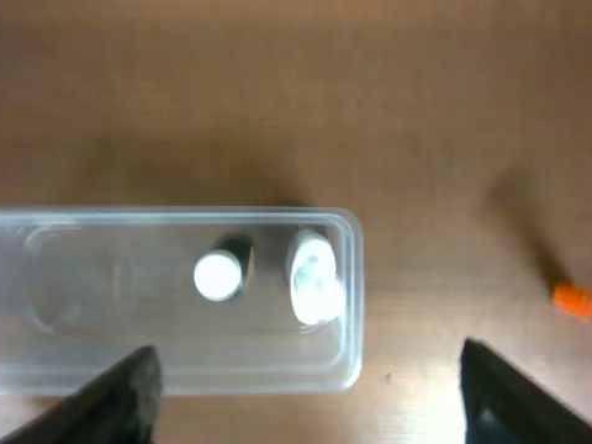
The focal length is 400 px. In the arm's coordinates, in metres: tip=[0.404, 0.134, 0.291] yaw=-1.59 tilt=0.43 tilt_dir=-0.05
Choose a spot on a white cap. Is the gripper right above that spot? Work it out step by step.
White cap: at (217, 269)
Spot straight below the gripper: (292, 269)
Gap right in the image ≈ -0.051 m
Gap up in the image ≈ 0.001 m
Image right, in the arm's axes = (cos(yaw), sin(yaw)) = (cos(-1.59), sin(-1.59)) = (-0.019, -1.000)
Image up, in the arm's axes = (-sin(yaw), cos(yaw)) = (1.000, -0.019)
Move = gap right · image right + gap up · image up = -0.051 · (-0.019, -1.000) + 0.001 · (1.000, -0.019) = (0.002, 0.051) m
New position = tip + move = (0.404, 0.134) + (0.002, 0.051) = (0.406, 0.185) m
Length of the move = √(0.002² + 0.051²) = 0.051 m
Lined up (within 0.02 m)? 0.051 ≥ 0.02, so no
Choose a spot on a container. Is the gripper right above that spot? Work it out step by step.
Container: at (49, 289)
Spot straight below the gripper: (292, 269)
Gap right in the image ≈ -0.238 m
Gap up in the image ≈ -0.033 m
Image right, in the arm's axes = (cos(yaw), sin(yaw)) = (cos(-1.59), sin(-1.59)) = (-0.019, -1.000)
Image up, in the arm's axes = (-sin(yaw), cos(yaw)) = (1.000, -0.019)
Move = gap right · image right + gap up · image up = -0.238 · (-0.019, -1.000) + (-0.033) · (1.000, -0.019) = (-0.028, 0.239) m
New position = tip + move = (0.404, 0.134) + (-0.028, 0.239) = (0.376, 0.373) m
Length of the move = √((-0.028)² + 0.239²) = 0.241 m
Lined up (within 0.02 m)? 0.241 ≥ 0.02, so no
